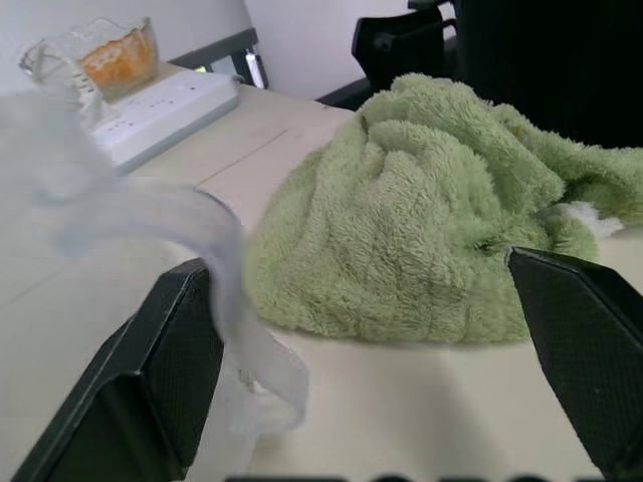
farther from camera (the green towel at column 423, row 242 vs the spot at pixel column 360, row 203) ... spot at pixel column 360, row 203
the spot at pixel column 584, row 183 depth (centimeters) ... 16
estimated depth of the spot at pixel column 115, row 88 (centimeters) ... 46
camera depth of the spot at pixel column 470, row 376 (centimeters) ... 14
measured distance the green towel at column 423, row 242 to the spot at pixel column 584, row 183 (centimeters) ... 8
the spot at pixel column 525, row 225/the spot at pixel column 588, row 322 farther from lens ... spot at pixel column 525, row 225
